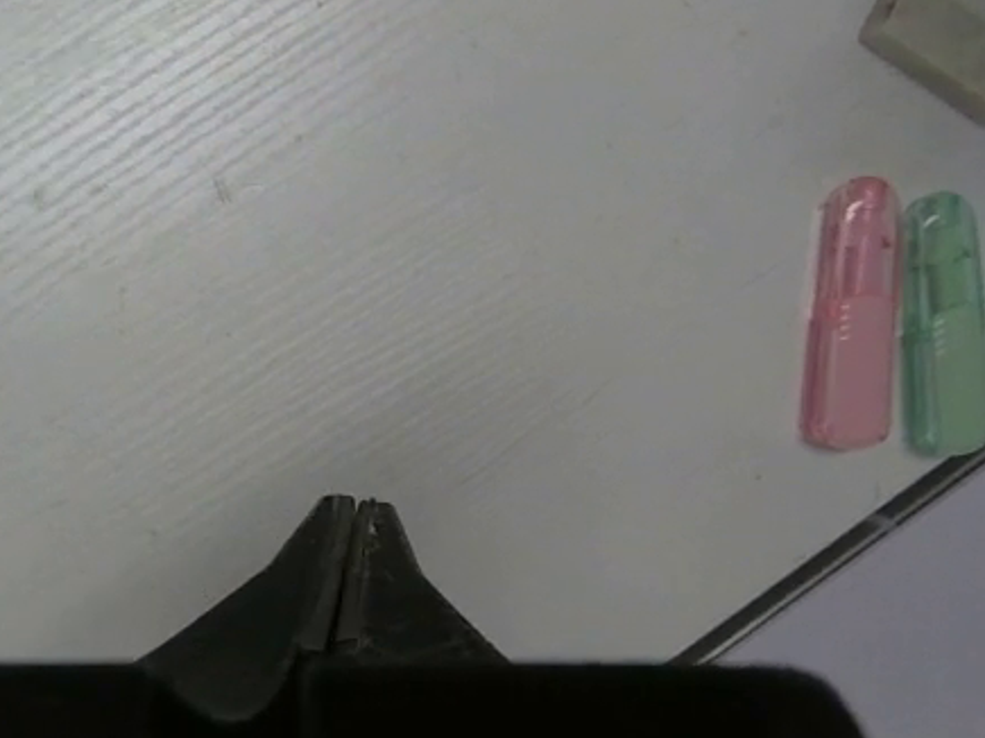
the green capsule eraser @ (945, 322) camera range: 28.3cm
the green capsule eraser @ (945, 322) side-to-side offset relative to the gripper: right: 18.3cm
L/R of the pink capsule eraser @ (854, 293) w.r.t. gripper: right
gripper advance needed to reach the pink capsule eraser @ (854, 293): 12.5cm
